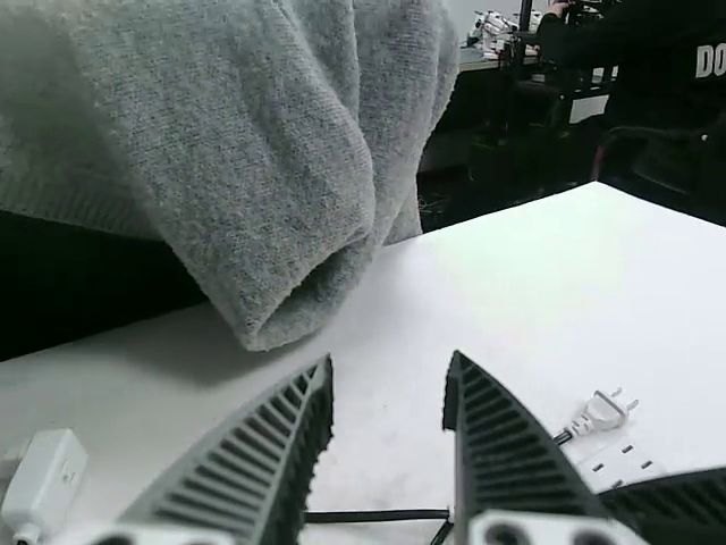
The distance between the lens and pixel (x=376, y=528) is 235 millimeters.
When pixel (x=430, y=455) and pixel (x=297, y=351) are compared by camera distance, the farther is pixel (x=297, y=351).
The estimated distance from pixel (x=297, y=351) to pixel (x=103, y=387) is 113 millimeters.
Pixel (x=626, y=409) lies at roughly 292 millimeters from the camera.
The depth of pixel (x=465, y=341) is 334 millimeters.
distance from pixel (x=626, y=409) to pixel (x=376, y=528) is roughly 160 millimeters
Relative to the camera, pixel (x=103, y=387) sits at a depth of 298 millimeters.
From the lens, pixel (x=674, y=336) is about 348 millimeters away.
